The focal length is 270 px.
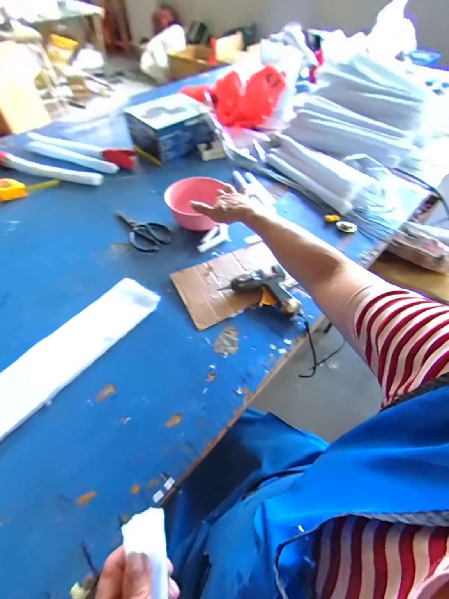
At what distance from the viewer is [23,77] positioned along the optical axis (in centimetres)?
187.7

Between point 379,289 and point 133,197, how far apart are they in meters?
0.66

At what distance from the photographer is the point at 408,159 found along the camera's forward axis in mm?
755

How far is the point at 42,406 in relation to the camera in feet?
1.37

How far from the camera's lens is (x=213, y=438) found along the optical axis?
396mm

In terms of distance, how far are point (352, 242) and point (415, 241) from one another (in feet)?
1.04

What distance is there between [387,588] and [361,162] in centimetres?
84.4

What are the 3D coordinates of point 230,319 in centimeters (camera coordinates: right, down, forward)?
(1.1, 3.7, 51.4)

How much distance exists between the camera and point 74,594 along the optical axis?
0.30 m

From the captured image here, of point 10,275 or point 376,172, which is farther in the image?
point 376,172

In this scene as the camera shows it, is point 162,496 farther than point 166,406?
No

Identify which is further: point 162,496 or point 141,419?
point 141,419

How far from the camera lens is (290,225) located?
1.463ft

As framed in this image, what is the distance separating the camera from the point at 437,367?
0.21 m

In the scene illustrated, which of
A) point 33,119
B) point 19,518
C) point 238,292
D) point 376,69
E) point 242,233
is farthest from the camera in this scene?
point 33,119

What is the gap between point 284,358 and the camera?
1.542 ft

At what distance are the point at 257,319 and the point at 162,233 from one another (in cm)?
32.0

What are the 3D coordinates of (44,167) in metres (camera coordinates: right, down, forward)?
(-0.506, -0.369, 0.764)

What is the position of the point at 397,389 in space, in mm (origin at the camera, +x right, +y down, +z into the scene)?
(162, 84, 255)

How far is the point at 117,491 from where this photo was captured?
0.36 m

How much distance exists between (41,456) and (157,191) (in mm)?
643

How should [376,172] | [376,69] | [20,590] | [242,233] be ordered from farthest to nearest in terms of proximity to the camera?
[376,69], [376,172], [242,233], [20,590]

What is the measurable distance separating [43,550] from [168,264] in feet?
1.59
